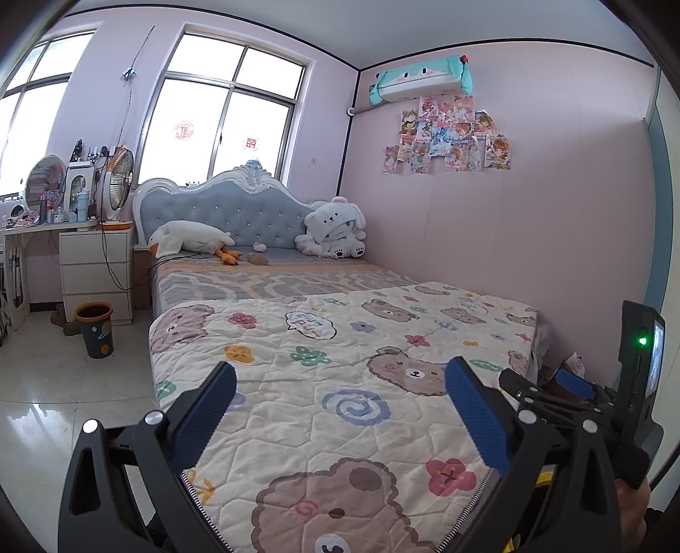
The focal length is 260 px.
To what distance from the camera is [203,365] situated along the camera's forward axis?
0.44 metres

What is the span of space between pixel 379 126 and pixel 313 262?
1.63 meters

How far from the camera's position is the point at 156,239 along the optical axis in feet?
4.70

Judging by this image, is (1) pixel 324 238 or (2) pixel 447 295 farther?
(1) pixel 324 238

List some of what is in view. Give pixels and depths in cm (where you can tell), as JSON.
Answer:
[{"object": "bear-print quilt", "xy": [340, 340], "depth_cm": 69.9}, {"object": "dark waste bin", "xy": [96, 330]}, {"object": "white plush", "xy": [336, 230], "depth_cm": 240.0}, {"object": "goose plush", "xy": [187, 238], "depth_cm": 157.9}]

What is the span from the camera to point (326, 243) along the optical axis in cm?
243.6

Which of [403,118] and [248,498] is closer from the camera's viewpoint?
[248,498]

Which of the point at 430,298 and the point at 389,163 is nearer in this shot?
the point at 430,298

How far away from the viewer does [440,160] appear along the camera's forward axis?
1.86 metres

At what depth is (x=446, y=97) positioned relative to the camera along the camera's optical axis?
170.1cm

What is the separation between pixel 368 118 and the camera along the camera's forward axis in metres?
2.41

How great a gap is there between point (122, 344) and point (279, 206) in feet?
5.78

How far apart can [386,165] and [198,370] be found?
2413mm

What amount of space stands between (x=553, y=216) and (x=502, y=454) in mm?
1866

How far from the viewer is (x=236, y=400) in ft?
1.21

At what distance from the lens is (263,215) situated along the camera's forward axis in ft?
7.26

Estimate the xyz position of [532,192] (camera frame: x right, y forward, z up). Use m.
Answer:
(1.305, 1.335, 0.662)

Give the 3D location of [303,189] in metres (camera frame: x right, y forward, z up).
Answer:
(-0.386, 2.560, 1.044)
